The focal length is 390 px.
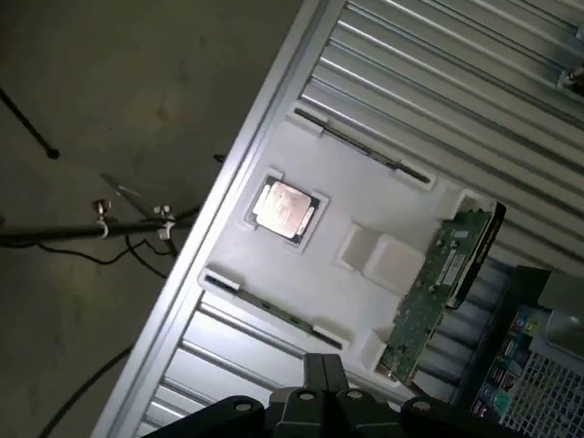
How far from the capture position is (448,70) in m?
0.372

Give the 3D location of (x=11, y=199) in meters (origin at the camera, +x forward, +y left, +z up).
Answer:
(1.222, 0.901, 0.063)

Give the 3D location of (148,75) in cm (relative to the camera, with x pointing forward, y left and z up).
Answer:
(122.9, 46.0, 46.0)

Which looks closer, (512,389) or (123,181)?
(512,389)

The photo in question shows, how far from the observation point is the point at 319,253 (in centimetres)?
35.6

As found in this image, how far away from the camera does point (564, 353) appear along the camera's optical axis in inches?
11.03

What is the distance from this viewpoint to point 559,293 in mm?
294

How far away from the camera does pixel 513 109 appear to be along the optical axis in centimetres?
37.2

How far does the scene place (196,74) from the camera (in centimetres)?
122.5

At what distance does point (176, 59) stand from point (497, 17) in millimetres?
1077

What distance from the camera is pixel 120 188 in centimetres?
120.5

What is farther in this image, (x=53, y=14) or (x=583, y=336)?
(x=53, y=14)

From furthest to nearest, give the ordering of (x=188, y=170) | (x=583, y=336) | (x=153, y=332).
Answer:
(x=188, y=170) → (x=153, y=332) → (x=583, y=336)

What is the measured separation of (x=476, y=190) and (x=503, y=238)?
0.054 meters

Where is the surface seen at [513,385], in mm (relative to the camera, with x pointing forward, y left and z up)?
(313, -183, -138)

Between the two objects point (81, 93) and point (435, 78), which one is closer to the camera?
point (435, 78)

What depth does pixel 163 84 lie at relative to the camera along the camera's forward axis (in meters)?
1.227

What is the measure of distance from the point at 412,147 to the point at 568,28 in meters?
0.194

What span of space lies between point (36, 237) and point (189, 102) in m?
0.935

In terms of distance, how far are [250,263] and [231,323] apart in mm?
63

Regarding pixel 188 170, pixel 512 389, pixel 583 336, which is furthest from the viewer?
pixel 188 170

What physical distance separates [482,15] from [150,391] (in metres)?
0.485

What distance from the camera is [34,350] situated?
1.217 metres
